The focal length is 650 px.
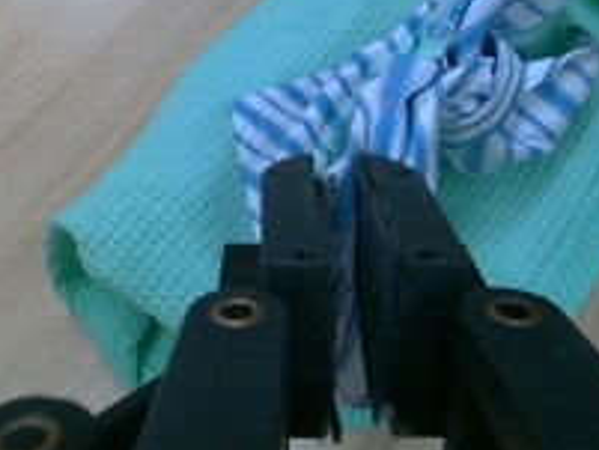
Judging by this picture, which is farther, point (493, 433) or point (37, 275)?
point (37, 275)

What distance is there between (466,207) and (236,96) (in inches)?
2.71

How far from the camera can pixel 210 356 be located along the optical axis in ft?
0.214

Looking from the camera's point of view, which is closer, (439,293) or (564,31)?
(439,293)

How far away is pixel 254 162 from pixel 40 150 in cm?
7.6

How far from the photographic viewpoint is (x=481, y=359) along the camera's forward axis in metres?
0.066

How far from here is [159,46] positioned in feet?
0.681

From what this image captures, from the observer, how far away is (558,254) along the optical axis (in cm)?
17.3

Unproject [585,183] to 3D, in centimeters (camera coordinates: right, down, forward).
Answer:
(7.7, -1.2, 17.9)

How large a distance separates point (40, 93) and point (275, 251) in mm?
154

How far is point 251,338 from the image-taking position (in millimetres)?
68

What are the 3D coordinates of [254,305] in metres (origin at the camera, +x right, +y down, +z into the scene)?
(-0.005, 0.009, 0.073)

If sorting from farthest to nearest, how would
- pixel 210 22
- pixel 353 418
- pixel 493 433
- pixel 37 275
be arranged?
pixel 210 22, pixel 37 275, pixel 353 418, pixel 493 433

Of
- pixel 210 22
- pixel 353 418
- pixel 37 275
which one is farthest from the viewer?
pixel 210 22

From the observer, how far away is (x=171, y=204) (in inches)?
6.21

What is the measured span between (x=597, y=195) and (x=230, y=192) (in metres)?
0.099

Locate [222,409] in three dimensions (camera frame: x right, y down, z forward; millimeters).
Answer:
(-7, 16, 59)

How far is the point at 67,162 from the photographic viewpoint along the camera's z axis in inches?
7.57

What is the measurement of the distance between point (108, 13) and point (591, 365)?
0.196m

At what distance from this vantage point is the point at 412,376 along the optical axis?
0.079m

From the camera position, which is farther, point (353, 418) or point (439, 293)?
point (353, 418)

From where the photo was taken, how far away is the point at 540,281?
0.170 metres

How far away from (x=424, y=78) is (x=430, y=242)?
65mm
